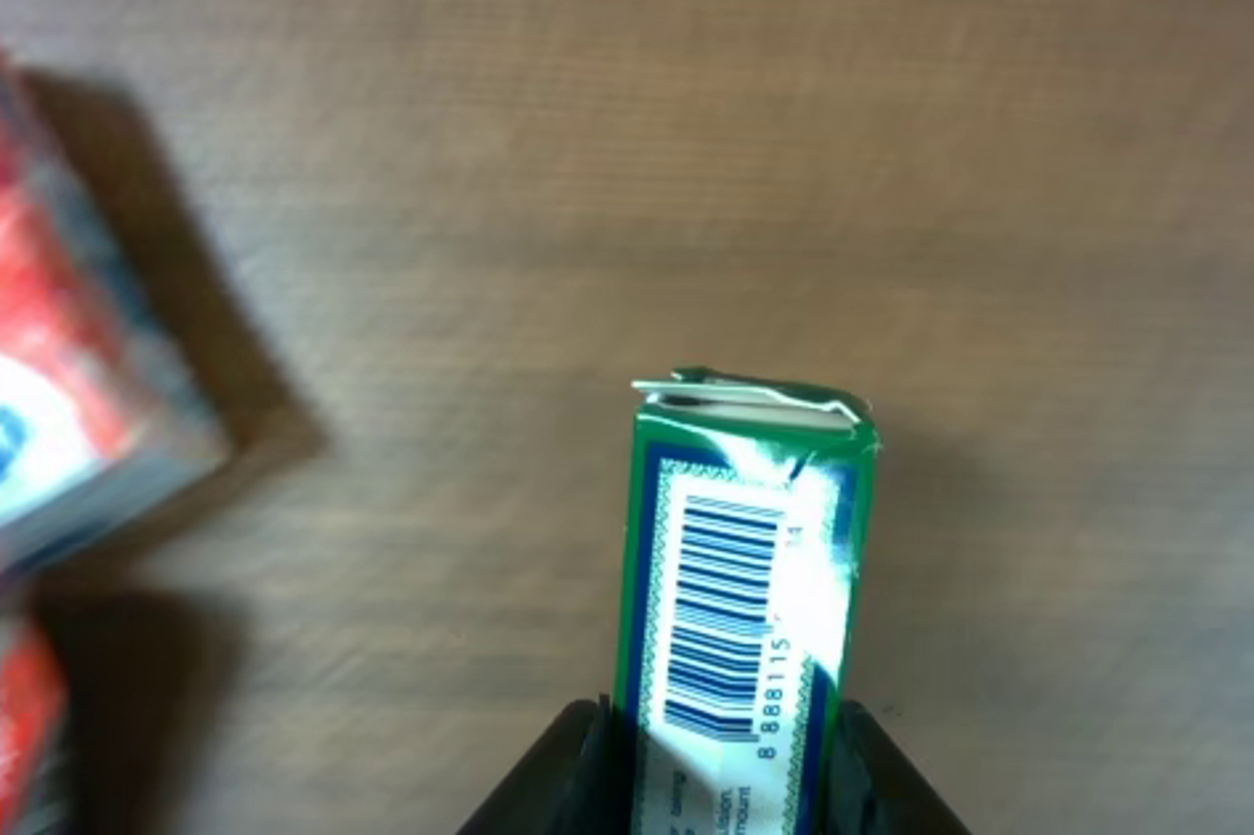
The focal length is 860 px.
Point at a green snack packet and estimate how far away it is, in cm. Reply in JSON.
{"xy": [756, 449], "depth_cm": 7.9}
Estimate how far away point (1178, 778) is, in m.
0.13
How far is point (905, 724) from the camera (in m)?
0.13
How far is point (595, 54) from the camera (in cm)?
13.8
